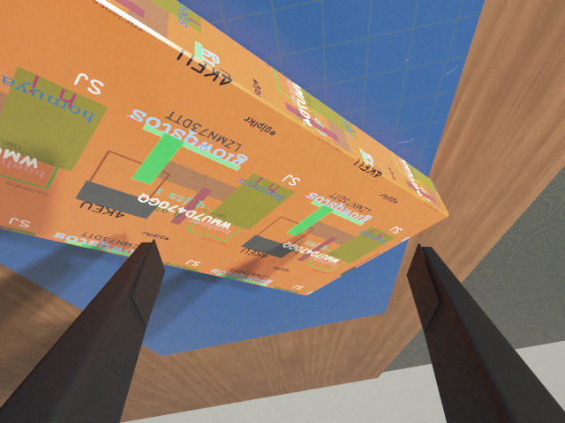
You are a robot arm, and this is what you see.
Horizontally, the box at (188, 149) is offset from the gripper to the left.
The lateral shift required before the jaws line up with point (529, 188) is 6.3 inches right.
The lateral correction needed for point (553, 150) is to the right.
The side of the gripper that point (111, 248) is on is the left.
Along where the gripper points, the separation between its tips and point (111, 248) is 1.0 inches.
